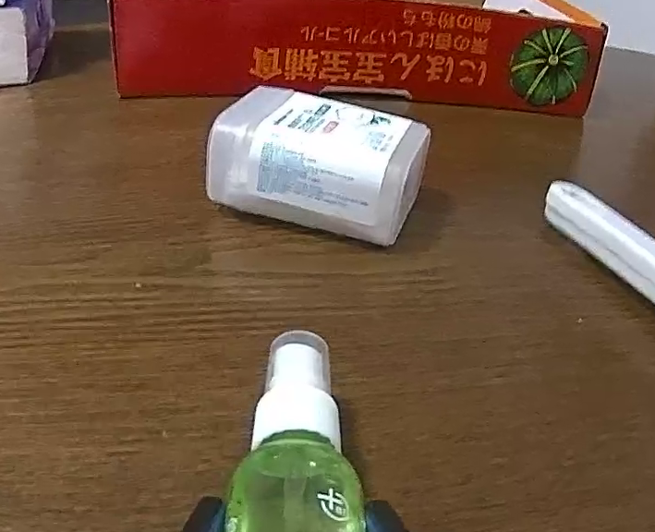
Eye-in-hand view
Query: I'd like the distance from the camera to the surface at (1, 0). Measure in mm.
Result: 413 mm
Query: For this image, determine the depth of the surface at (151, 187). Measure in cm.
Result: 32.4 cm
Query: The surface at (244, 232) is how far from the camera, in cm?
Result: 29.5 cm
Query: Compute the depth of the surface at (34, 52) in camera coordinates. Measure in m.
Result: 0.465 m
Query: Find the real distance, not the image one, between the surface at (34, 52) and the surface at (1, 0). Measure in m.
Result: 0.058 m
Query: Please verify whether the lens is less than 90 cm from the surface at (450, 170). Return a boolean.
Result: true
